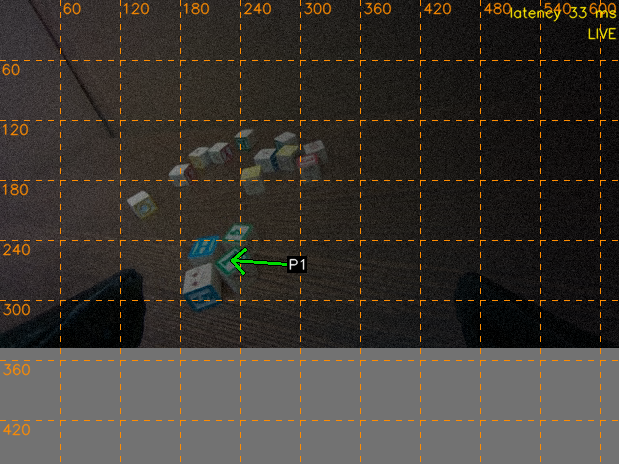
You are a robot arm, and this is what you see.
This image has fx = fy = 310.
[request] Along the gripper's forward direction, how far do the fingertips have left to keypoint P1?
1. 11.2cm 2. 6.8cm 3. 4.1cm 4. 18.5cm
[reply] 4.
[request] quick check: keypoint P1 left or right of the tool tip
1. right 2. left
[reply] 2.
